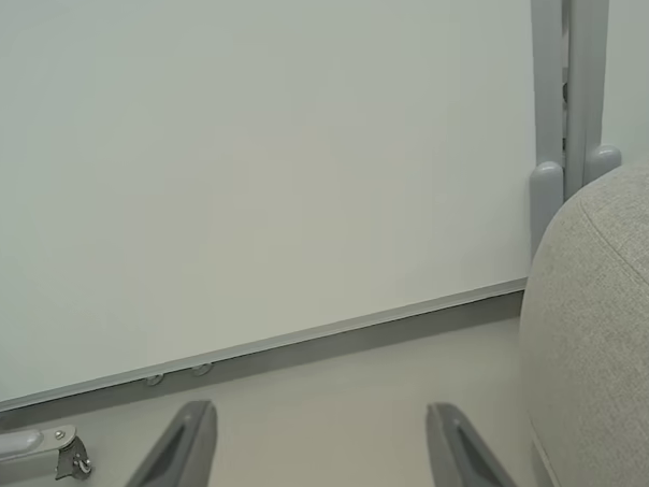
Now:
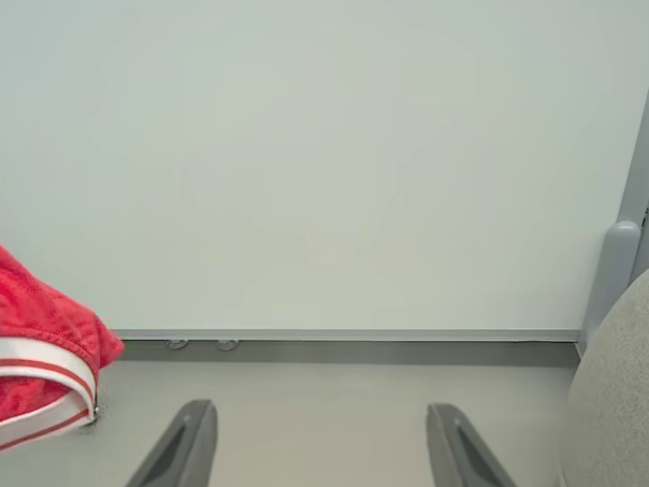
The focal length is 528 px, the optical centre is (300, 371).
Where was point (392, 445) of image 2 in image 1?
[376, 429]
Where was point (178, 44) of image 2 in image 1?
[74, 97]
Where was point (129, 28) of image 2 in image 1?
[24, 93]
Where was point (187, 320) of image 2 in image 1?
[155, 355]
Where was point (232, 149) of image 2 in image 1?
[152, 184]
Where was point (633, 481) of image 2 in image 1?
[579, 418]
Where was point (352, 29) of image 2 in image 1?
[234, 43]
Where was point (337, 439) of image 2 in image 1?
[322, 435]
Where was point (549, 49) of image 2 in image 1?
[426, 17]
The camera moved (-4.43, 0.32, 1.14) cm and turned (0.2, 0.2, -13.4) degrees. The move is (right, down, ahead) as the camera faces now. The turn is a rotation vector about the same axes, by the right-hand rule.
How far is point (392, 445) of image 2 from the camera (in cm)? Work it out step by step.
In image 1: (376, 429)
Lens distortion: small
With the camera's turn undone = (376, 429) rotated by (-0.2, -0.2, 13.4) degrees = (358, 447)
Disparity in x = 358 - 392 = -34 px
Pixels from centre = 358 - 300 = 58 px
Depth = (focal length * move right - pixels from centre * move ahead) / disparity = (528 * (-4.43) - 58 * 1.14) / (-34) = (-2339.04 - 66.12) / (-34) = -2405.16 / (-34) = 70.7 cm
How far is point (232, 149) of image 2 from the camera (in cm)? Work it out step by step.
In image 1: (152, 184)
Lens distortion: small
With the camera's turn undone = (152, 184) rotated by (-0.2, -0.2, 13.4) degrees = (197, 157)
Disparity in x = 197 - 232 = -35 px
Pixels from centre = 197 - 300 = -103 px
Depth = (focal length * move right - pixels from centre * move ahead) / disparity = (528 * (-4.43) - (-103) * 1.14) / (-35) = (-2339.04 - (-117.42)) / (-35) = -2221.62 / (-35) = 63.5 cm
